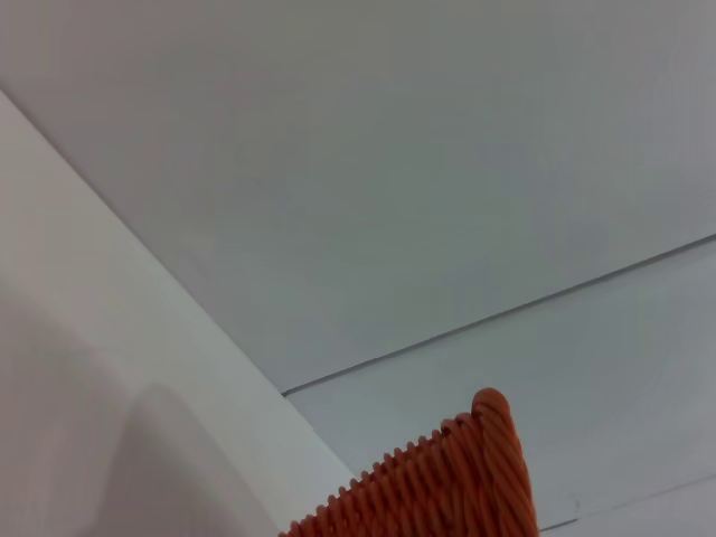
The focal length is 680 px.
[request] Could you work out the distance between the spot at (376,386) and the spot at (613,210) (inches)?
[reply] 8.0 in
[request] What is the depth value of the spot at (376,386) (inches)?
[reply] 19.3 in
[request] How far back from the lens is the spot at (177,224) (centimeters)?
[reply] 35.3 cm
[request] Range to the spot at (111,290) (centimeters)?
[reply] 31.8 cm
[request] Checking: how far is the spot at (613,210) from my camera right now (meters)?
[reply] 0.384 m
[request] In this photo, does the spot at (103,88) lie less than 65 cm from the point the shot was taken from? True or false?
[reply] true
